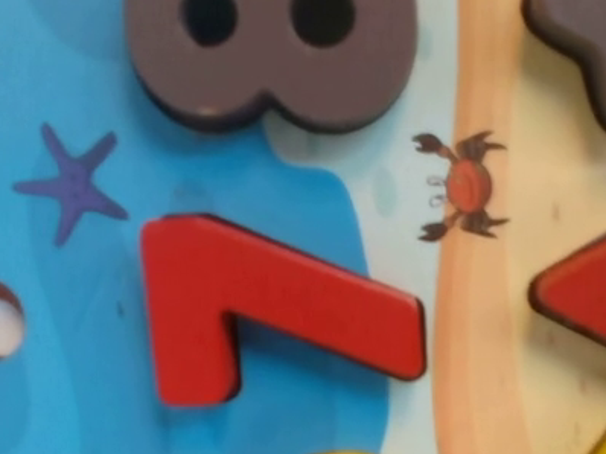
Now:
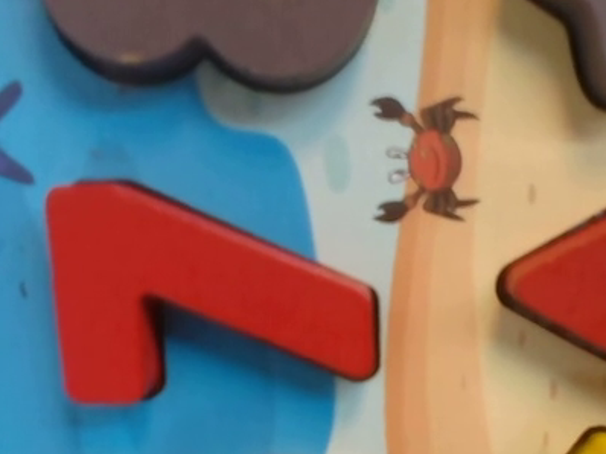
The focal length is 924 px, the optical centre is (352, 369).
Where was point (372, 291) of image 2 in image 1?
[418, 301]
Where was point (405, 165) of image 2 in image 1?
[444, 191]
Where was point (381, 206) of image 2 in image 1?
[424, 227]
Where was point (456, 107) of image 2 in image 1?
[486, 139]
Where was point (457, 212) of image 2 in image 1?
[490, 230]
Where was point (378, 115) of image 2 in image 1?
[419, 149]
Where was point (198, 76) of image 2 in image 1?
[265, 123]
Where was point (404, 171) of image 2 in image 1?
[443, 196]
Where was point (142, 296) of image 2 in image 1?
[221, 312]
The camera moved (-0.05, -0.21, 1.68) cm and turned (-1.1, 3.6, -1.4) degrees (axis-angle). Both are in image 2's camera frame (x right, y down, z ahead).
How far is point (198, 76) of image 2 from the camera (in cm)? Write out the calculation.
Same point in image 1: (265, 123)
Lens distortion: small
Without the rotation = (265, 123) rotated by (1.1, -3.6, 1.4) degrees = (212, 99)
Parallax in y = 99 − 76 = 23 px
Pixels from centre = 99 − 369 = -270 px
Depth = (focal length × move down − pixels from centre × move ahead) ÷ parallax = (924 × (-0.21) − (-270) × 1.68) ÷ 23 = (-194.04 − (-453.6)) ÷ 23 = 259.56 ÷ 23 = 11.3 cm
